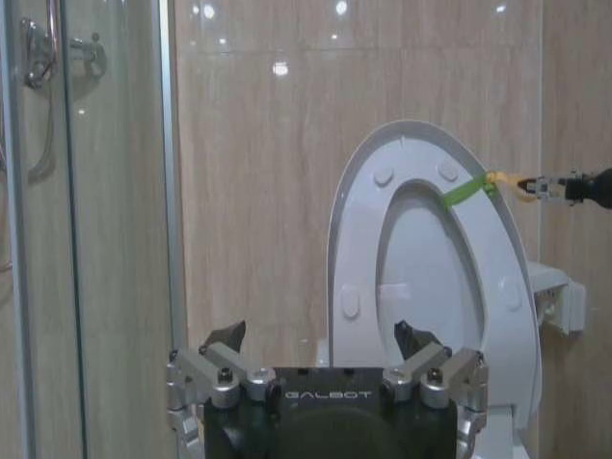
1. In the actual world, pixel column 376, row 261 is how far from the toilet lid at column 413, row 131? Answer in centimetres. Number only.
25.3
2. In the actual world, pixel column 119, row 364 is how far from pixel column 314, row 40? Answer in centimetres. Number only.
82.6
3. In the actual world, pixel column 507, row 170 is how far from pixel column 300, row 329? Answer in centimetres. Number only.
72.3
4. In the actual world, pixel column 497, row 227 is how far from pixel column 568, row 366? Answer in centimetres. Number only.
51.3
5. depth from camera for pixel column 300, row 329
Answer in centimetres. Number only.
93.9
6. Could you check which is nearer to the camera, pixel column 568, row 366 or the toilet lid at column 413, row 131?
toilet lid at column 413, row 131
